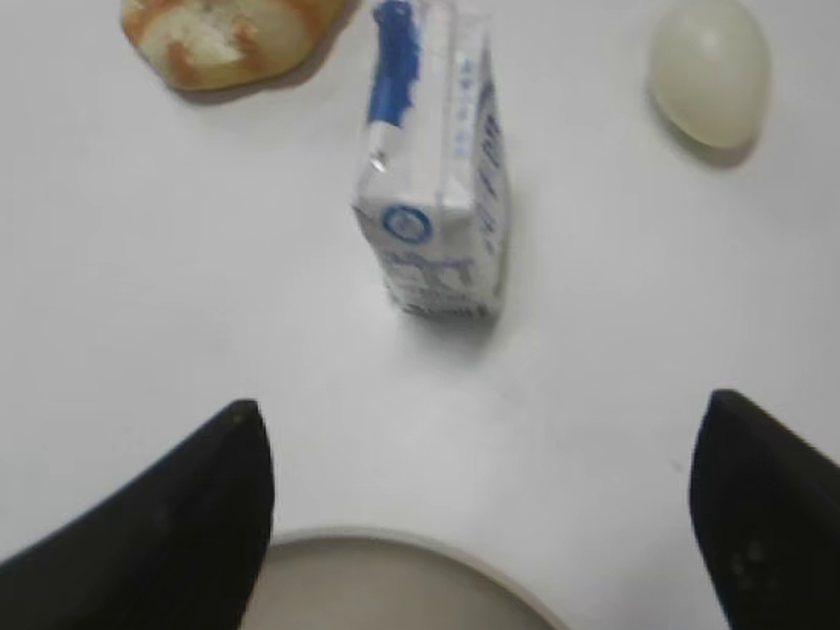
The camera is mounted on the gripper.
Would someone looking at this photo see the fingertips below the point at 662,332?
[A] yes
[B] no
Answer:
[A]
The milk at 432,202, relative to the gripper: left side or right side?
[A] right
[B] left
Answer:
[B]
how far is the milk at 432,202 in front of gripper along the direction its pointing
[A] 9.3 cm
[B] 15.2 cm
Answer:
[A]
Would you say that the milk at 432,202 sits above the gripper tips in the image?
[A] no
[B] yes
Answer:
[B]
